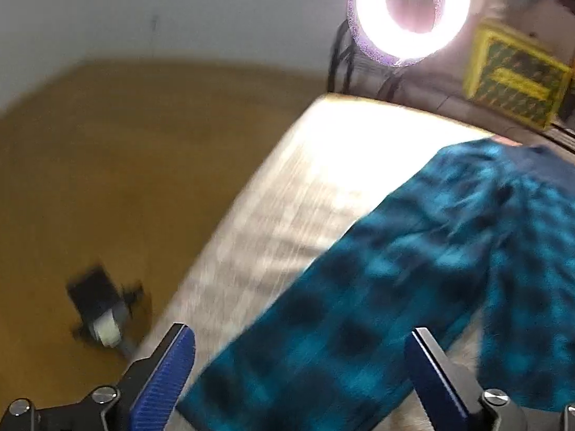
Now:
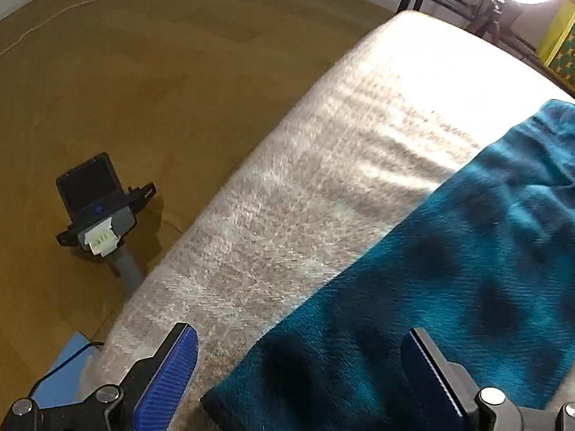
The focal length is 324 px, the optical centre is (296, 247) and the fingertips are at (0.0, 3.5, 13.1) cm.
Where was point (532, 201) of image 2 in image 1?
[396, 252]
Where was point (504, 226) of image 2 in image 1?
[361, 280]
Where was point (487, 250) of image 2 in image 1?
[346, 299]
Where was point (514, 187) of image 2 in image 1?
[378, 246]
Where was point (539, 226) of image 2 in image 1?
[398, 271]
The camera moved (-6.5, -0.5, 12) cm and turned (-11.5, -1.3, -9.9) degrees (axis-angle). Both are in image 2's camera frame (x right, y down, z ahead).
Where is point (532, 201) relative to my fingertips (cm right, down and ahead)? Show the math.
Match in image 1: (396, 252)
Lens distortion: too large to triangulate
Depth by eye: about 19.2 cm
Right of the camera: about 17.6 cm
Down from the camera: about -3.4 cm
From the fingertips = (right, down, depth) - fingertips = (17.6, -3.4, 19.2) - (0.0, 3.5, 13.1) = (17.6, -6.9, 6.1) cm
If I closed now, would that point be between the fingertips? no
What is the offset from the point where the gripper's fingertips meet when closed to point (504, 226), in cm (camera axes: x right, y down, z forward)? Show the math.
Match in image 1: (361, 280)
Lens distortion: too large to triangulate
Depth by eye: about 17.5 cm
Right of the camera: about 13.2 cm
Down from the camera: about -1.3 cm
From the fingertips = (right, down, depth) - fingertips = (13.2, -1.3, 17.5) - (0.0, 3.5, 13.1) = (13.2, -4.8, 4.4) cm
If I closed now, would that point be between the fingertips? no
